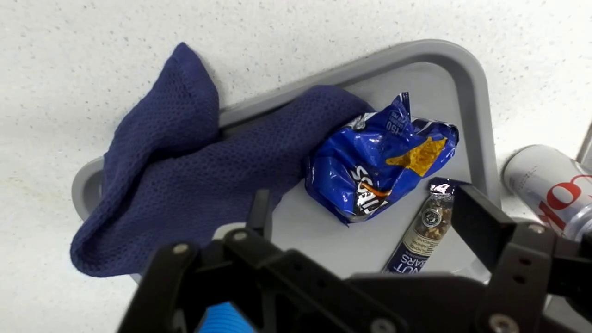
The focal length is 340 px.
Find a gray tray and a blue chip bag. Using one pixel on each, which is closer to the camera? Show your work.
Gray tray: at (430, 68), depth ≈ 29.3 cm
Blue chip bag: at (387, 151), depth ≈ 26.5 cm
Comparison: 26.5 < 29.3
Closer: blue chip bag
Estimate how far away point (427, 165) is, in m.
0.280
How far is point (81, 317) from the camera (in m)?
0.458
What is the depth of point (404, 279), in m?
0.092
